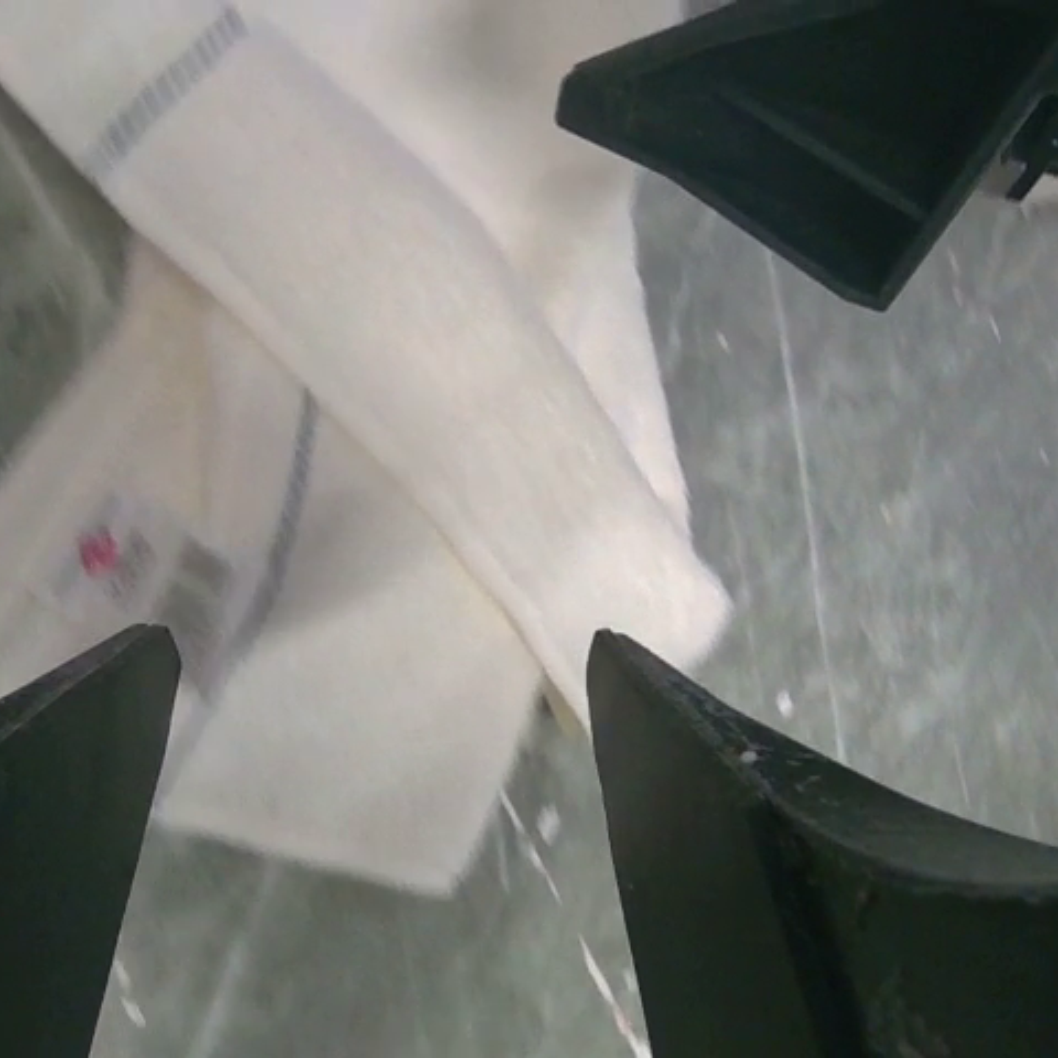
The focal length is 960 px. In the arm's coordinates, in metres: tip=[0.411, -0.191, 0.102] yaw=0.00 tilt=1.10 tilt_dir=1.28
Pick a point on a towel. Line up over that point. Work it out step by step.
Towel: pixel (344, 468)
Spot straight below the gripper: (196, 651)
Gap right in the image ≈ 0.034 m
Gap up in the image ≈ 0.048 m
Image right, in the arm's axes = (cos(yaw), sin(yaw)) = (cos(0.00), sin(0.00)) = (1.000, 0.000)
Image up, in the arm's axes = (-sin(yaw), cos(yaw)) = (0.000, 1.000)
Move = gap right × image right + gap up × image up = 0.034 × (1.000, 0.000) + 0.048 × (0.000, 1.000) = (0.034, 0.048) m
Target = tip + move = (0.411, -0.191) + (0.034, 0.048) = (0.445, -0.143) m
Distance to move = √(0.034² + 0.048²) = 0.059 m
Lined up already (within 0.02 m)? 0.059 ≥ 0.02, so no
